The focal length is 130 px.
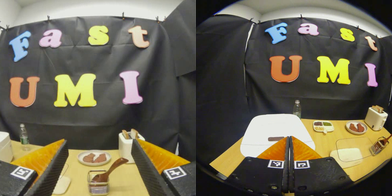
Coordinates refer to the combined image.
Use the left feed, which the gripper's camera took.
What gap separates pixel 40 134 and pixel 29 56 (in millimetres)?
866

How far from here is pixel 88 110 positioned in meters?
1.03

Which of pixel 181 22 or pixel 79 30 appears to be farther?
pixel 79 30

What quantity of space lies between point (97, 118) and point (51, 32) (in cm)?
109.0

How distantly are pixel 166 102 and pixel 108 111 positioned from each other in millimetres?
510

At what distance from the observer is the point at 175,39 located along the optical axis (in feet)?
3.01

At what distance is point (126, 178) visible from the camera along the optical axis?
0.47 metres

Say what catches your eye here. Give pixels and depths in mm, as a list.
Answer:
- wooden spoon (112,169): 373 mm

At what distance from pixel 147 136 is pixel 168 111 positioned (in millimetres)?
309

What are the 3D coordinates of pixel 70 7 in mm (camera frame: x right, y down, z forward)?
(-413, -1506, 1393)

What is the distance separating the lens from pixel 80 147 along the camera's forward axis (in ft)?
3.27

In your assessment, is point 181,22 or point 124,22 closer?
point 181,22

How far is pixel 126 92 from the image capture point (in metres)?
1.02

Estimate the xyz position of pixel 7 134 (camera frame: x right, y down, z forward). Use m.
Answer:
(-0.520, 0.248, 0.567)

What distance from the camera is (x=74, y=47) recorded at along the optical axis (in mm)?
1106

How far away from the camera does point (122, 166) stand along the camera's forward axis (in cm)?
58.9

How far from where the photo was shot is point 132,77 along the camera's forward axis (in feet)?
3.38

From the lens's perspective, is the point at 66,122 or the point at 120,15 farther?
the point at 120,15
